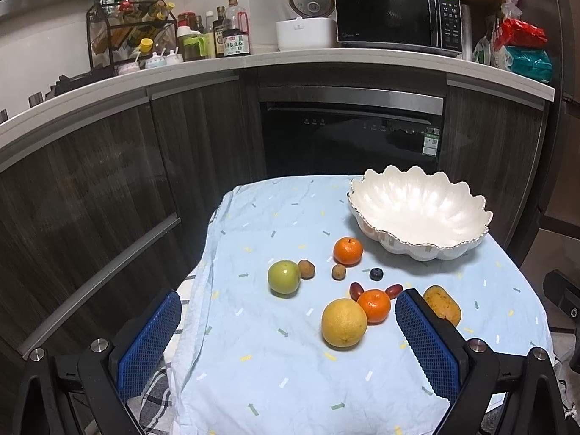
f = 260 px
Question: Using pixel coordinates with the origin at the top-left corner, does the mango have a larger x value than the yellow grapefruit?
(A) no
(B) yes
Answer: (B)

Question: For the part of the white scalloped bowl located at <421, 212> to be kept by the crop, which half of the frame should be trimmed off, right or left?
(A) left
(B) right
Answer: (A)

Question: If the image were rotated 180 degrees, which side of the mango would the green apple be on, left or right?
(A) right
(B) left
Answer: (A)

